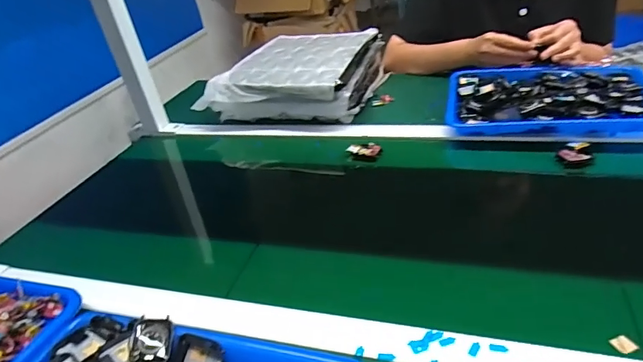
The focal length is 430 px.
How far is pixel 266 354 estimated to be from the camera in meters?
0.390

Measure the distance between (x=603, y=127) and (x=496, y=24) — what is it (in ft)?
1.383

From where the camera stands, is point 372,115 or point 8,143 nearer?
point 372,115

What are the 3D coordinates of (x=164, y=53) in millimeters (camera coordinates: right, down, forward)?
(-615, -502, 1681)

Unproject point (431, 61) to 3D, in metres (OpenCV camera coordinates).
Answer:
(0.246, -0.267, 0.954)

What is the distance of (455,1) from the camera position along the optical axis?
0.993m

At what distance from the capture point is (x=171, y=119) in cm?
91.1

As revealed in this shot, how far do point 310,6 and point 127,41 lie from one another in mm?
1217

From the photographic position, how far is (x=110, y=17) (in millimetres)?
763

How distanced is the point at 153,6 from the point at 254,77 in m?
1.013

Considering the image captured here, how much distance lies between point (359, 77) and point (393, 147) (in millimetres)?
161

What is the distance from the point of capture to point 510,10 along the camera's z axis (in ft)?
3.079

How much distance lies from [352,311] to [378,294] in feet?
0.137

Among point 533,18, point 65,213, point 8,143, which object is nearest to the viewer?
point 65,213

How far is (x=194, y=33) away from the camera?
6.146ft

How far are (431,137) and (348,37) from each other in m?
0.348

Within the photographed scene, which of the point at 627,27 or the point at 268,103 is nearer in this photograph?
the point at 268,103

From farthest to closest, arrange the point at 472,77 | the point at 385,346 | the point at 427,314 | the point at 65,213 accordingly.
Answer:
the point at 472,77 > the point at 65,213 > the point at 427,314 > the point at 385,346

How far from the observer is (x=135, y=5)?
1.485m

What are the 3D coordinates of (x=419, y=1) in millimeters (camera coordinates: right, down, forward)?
(238, -439, 1047)

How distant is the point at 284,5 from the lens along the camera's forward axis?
1.864m

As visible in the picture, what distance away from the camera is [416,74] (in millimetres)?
981

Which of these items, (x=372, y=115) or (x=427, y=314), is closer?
(x=427, y=314)
